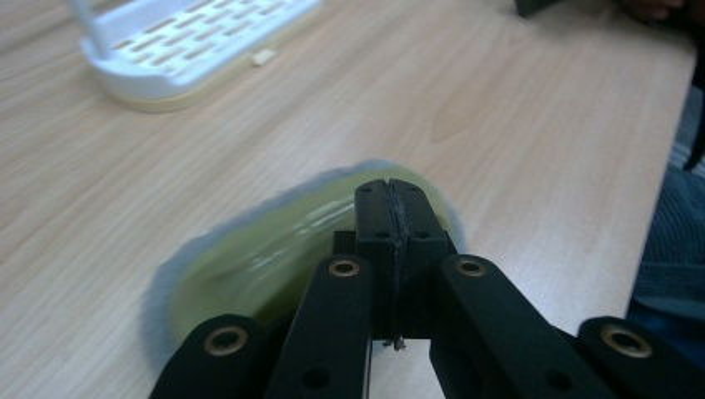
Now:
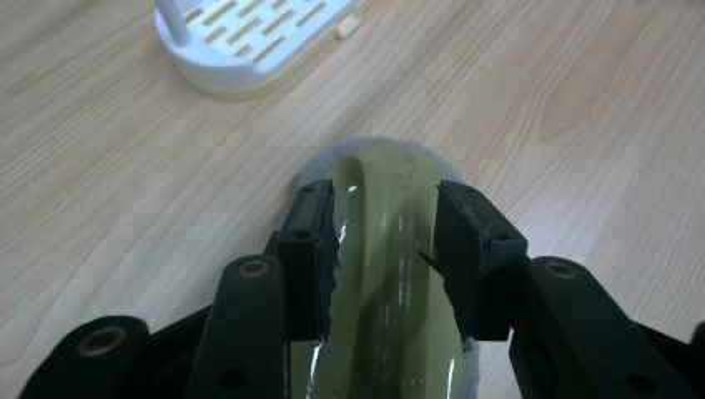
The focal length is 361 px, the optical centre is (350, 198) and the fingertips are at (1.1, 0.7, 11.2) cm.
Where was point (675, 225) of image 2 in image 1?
[552, 207]
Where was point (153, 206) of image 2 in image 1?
[63, 199]
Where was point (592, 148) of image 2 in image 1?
[476, 147]
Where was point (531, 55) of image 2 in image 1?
[422, 79]
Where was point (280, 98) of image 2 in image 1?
[197, 112]
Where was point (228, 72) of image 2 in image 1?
[145, 81]
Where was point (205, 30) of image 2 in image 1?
[132, 54]
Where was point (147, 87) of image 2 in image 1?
[73, 102]
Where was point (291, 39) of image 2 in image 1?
[209, 60]
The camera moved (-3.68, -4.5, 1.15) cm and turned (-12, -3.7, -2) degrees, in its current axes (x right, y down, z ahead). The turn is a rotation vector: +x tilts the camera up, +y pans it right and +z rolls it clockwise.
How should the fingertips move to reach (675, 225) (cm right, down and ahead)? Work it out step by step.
Match in image 1: (552, 207)
Lens distortion: small
With the camera's turn undone = (552, 207) rotated by (12, 3.7, 2) degrees = (588, 137)
Disparity in y = 137 - 225 = -88 px
Pixels from centre = 137 - 198 = -61 px
Depth = (focal length * move down - pixels from centre * move ahead) / disparity = (361 * (-4.5) - (-61) * 1.15) / (-88) = (-1624.5 - (-70.15)) / (-88) = -1554.35 / (-88) = 17.7 cm
Right of the camera ~ 16.1 cm
Down from the camera ~ 1.3 cm
From the fingertips = (right, down, depth) - fingertips = (16.1, 1.3, 17.7) - (1.1, 0.7, 11.2) = (15.0, 0.6, 6.5) cm
Between the fingers? no
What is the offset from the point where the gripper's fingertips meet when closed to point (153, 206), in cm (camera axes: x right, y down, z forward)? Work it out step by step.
Match in image 1: (63, 199)
Lens distortion: small
With the camera's turn undone = (63, 199) rotated by (12, 3.7, 2) degrees = (94, 115)
Disparity in y = 115 - 206 = -91 px
Pixels from centre = 115 - 198 = -83 px
Depth = (focal length * move down - pixels from centre * move ahead) / disparity = (361 * (-4.5) - (-83) * 1.15) / (-91) = (-1624.5 - (-95.45)) / (-91) = -1529.05 / (-91) = 16.8 cm
Right of the camera = (x - centre x) * depth / focal length = (153 - 350) * 16.8 / 361 = -9.2 cm
Down from the camera = (y - centre y) * depth / focal length = (206 - 198) * 16.8 / 361 = 0.4 cm
From the fingertips = (right, down, depth) - fingertips = (-9.2, 0.4, 16.8) - (1.1, 0.7, 11.2) = (-10.3, -0.3, 5.6) cm
Between the fingers? no
